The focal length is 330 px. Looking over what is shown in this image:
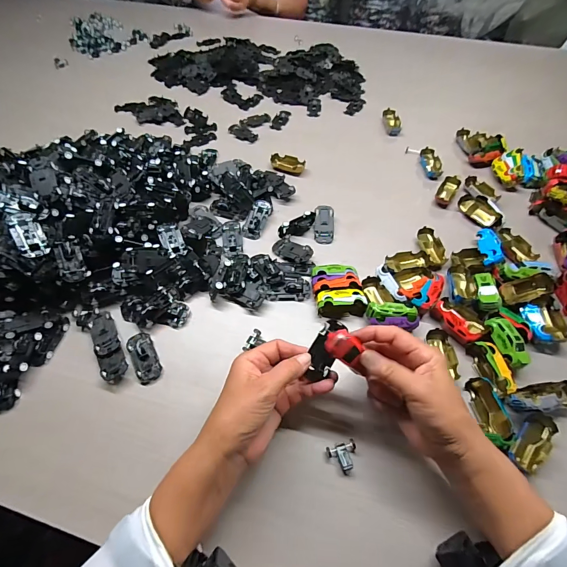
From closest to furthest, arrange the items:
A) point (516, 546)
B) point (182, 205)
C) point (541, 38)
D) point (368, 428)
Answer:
point (516, 546), point (368, 428), point (182, 205), point (541, 38)

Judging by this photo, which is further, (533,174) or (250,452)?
(533,174)

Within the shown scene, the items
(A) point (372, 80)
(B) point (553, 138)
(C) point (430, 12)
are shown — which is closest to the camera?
(B) point (553, 138)

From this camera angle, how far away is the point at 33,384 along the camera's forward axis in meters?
0.408

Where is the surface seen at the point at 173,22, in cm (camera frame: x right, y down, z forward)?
(-31.1, -74.0, 94.6)

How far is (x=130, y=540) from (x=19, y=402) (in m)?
0.238

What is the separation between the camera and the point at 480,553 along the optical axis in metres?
0.277

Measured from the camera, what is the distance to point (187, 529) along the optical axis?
0.275 m

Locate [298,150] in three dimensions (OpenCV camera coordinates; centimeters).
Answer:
(2.9, -26.1, 65.2)

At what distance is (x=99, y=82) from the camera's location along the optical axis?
2.603 feet

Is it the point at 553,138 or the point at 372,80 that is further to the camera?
the point at 372,80

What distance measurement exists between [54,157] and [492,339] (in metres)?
0.656

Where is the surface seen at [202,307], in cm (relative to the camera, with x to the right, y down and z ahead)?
(-11.2, 3.4, 46.1)

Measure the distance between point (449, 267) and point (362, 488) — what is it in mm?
318

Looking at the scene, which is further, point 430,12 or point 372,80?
point 430,12

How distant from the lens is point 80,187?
467 mm

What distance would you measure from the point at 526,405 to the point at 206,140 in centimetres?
65.6

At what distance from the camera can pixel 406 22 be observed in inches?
72.16

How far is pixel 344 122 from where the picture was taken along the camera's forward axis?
697 mm

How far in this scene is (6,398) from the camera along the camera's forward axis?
39.3cm

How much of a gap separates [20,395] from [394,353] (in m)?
0.437

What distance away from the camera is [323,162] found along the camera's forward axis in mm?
633

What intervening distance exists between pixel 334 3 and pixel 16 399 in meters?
2.345
